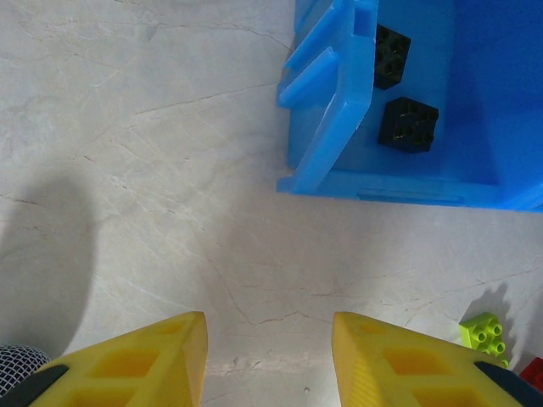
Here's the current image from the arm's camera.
Relative to the gripper, the blue bin located at (473, 67) is on the right.
Looking at the lime green lego located at (481, 331), you'd find the gripper off to the left in this shot.
The answer for where the lime green lego located at (481, 331) is vertically in the image relative to the blue bin located at (473, 67) is down.
